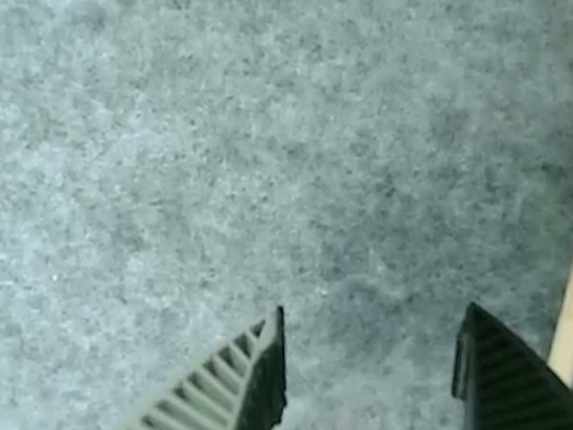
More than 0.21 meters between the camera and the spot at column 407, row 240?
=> No
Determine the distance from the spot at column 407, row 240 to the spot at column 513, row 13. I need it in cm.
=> I get 4.4 centimeters.
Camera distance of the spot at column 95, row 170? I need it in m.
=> The depth is 0.129 meters.
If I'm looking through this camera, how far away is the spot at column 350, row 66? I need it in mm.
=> It's about 117 millimeters away.
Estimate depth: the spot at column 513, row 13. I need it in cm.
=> The camera is 11.1 centimeters from the spot at column 513, row 13.
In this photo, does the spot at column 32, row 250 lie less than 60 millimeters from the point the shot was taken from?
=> No
